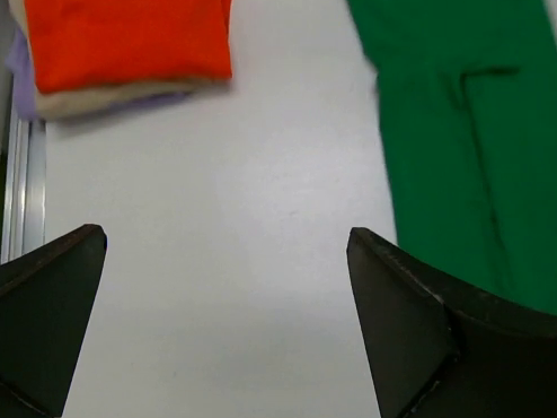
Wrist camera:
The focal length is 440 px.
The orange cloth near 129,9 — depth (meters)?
0.506
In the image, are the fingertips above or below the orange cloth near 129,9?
below
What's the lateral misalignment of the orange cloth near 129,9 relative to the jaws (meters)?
left by 0.124
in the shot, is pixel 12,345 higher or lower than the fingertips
lower
